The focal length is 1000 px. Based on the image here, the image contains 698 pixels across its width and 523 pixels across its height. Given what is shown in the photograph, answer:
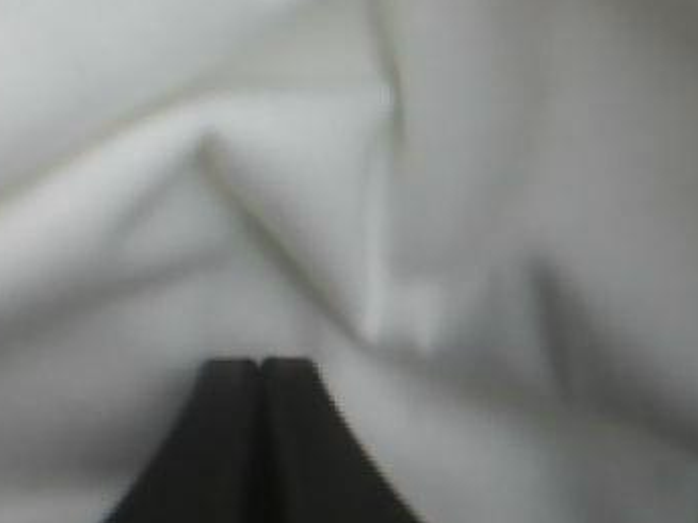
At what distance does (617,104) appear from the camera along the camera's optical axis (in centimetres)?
14.7

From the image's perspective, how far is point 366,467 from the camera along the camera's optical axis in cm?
9.4

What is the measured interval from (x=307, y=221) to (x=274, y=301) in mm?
12

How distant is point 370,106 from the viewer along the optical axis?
0.13 metres

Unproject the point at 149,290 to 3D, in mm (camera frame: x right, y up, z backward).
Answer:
(-25, -4, -125)

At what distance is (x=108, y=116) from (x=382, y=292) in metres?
0.04

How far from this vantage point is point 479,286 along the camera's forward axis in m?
0.14

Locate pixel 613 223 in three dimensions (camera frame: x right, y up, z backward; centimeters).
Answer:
(3.7, 0.5, -14.4)

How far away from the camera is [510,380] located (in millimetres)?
144

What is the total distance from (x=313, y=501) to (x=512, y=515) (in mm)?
66

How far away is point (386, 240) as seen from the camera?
0.442ft

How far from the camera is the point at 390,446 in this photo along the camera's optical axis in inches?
5.45

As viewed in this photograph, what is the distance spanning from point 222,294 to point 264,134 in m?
0.02

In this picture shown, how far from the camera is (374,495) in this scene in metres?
0.09

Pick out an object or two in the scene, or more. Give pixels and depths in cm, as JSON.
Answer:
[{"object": "T-shirt", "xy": [21, 37], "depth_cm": 11.2}]
